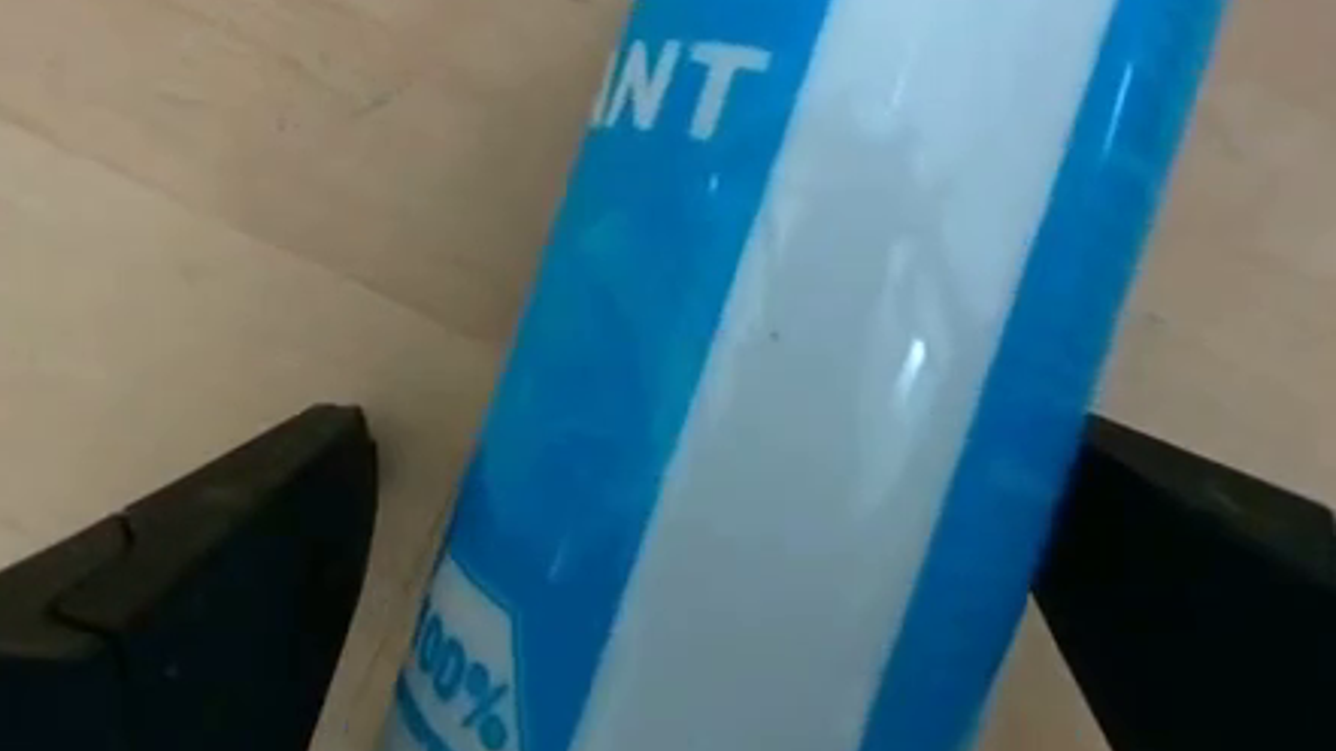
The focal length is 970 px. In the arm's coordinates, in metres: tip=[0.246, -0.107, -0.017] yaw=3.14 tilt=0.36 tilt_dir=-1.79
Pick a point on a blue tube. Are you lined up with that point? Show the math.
Blue tube: pixel (722, 607)
Going straight down, the gripper lands at: (691, 423)
Error right in the image ≈ -0.006 m (as if seen from straight overhead; perspective puts the point's pixel right of the landing spot)
Error up in the image ≈ -0.004 m
Image right, in the arm's axes = (cos(yaw), sin(yaw)) = (cos(3.14), sin(3.14)) = (-1.000, 0.002)
Image up, in the arm's axes = (-sin(yaw), cos(yaw)) = (-0.002, -1.000)
Move = error right · image right + error up · image up = -0.006 · (-1.000, 0.002) + (-0.004) · (-0.002, -1.000) = (0.006, 0.004) m
Target = tip + move = (0.246, -0.107) + (0.006, 0.004) = (0.252, -0.103) m
Distance to move = √(0.006² + 0.004²) = 0.007 m
Lined up (within 0.02 m)? 0.007 < 0.02, so yes
